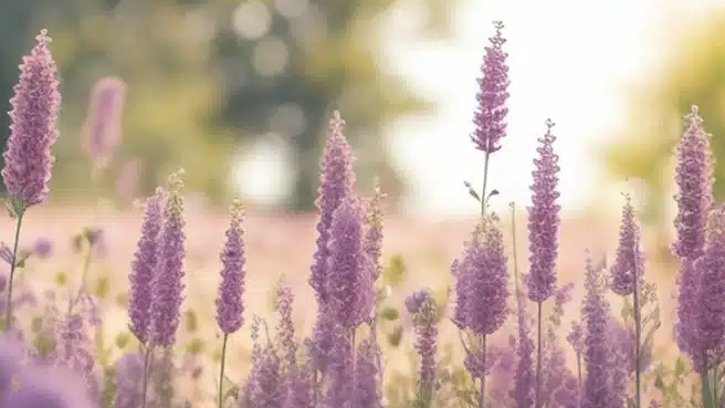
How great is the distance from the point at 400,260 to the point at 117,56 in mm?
22943

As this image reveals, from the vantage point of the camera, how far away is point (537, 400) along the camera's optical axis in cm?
425

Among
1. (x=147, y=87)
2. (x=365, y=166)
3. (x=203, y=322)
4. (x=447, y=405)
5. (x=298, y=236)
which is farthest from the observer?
(x=365, y=166)

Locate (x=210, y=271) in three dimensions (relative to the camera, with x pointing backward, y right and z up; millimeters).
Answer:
(-9623, -1013, -450)

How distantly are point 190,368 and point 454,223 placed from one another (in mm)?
8909

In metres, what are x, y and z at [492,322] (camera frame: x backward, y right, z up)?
(-3.72, 0.33, -0.30)

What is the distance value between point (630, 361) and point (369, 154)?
96.2ft

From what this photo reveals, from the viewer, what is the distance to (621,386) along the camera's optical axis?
408 cm

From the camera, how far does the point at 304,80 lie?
32.9 meters

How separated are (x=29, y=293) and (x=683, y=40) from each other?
19963 millimetres

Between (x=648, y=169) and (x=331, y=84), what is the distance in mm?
11084

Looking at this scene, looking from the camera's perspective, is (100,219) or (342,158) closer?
(342,158)

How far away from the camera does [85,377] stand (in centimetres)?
423

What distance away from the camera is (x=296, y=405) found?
371 centimetres

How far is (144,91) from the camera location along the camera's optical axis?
28.7 meters

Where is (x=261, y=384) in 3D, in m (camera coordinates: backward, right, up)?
(-3.76, -0.26, -0.47)

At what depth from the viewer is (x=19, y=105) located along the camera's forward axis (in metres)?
3.50

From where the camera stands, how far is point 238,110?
32.6m

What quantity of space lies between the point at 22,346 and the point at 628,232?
1.83 m

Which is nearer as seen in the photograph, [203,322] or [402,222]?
[203,322]

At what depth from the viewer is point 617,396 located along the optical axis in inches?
156

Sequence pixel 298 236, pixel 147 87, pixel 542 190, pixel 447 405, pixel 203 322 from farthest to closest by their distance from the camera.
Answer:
pixel 147 87, pixel 298 236, pixel 203 322, pixel 447 405, pixel 542 190

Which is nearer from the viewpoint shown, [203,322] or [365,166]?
[203,322]
